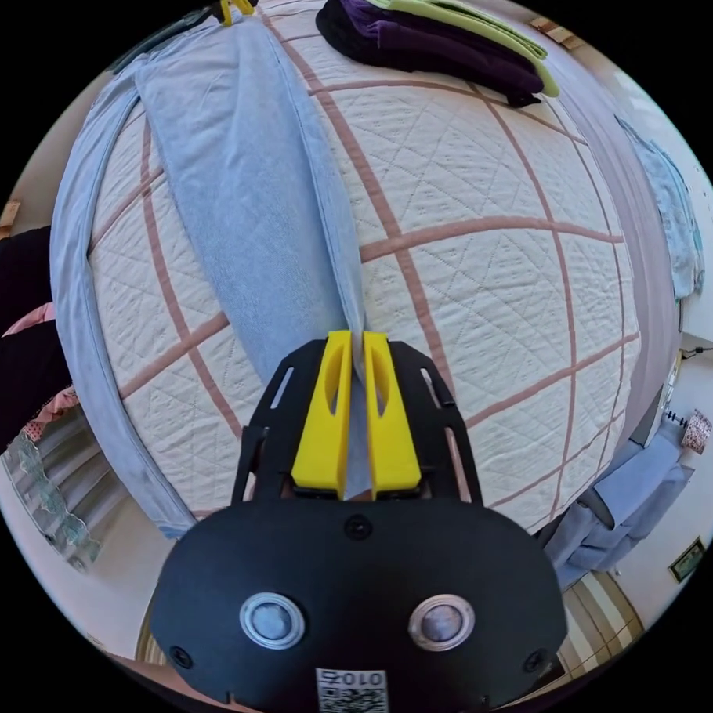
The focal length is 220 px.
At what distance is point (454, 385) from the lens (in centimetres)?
19.7

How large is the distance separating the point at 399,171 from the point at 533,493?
486mm

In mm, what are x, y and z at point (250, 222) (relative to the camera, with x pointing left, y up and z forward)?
(83, 105, 142)

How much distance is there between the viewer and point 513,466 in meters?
0.233

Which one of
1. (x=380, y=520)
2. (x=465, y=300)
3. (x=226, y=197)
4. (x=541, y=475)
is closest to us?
(x=380, y=520)

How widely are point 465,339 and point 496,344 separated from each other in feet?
0.127

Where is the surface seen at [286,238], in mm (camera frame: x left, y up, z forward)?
(54, 90, 150)

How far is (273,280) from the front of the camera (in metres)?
0.156

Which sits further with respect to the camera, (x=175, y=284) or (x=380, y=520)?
(x=175, y=284)

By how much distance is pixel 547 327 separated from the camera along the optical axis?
19.2 cm

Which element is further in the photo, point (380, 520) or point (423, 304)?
point (423, 304)

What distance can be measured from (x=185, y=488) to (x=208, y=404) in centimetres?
14.5

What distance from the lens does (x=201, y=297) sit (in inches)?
6.25

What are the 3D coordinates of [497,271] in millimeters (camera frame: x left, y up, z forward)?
(-134, 82, 176)

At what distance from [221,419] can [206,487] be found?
0.110m

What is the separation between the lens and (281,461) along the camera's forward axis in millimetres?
64

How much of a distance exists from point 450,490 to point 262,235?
0.192 metres

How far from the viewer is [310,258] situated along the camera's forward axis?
0.154m

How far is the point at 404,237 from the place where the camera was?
0.166 m

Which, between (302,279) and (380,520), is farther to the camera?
(302,279)

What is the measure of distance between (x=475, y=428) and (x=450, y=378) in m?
0.073

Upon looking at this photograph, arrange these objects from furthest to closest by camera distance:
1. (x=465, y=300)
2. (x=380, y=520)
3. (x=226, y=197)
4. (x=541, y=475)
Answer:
1. (x=541, y=475)
2. (x=465, y=300)
3. (x=226, y=197)
4. (x=380, y=520)

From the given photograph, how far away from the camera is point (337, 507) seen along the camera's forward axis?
0.156 ft
